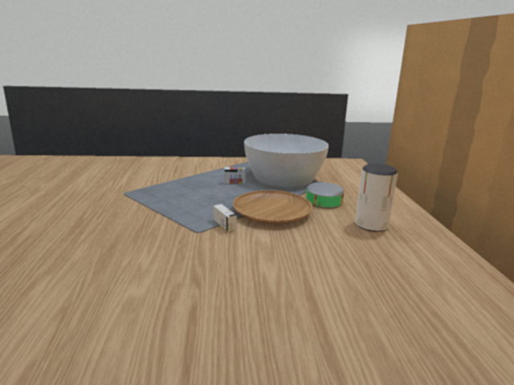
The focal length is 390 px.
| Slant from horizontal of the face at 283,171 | 72 deg |
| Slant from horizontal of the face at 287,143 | 79 deg |
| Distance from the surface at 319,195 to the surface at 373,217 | 14.6 cm |
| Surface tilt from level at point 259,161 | 78 deg |
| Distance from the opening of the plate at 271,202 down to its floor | 1.3 cm |
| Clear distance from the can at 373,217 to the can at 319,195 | 6.9 cm |
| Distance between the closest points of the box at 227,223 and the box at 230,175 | 21.1 cm |
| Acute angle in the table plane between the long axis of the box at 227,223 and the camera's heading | 32 deg |
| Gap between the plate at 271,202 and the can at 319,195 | 1.5 cm |
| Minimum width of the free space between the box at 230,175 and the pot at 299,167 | 1.9 cm |
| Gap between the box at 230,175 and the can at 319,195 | 16.9 cm |
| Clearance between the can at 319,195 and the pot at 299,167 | 4.6 cm |
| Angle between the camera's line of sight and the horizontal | 20 deg |
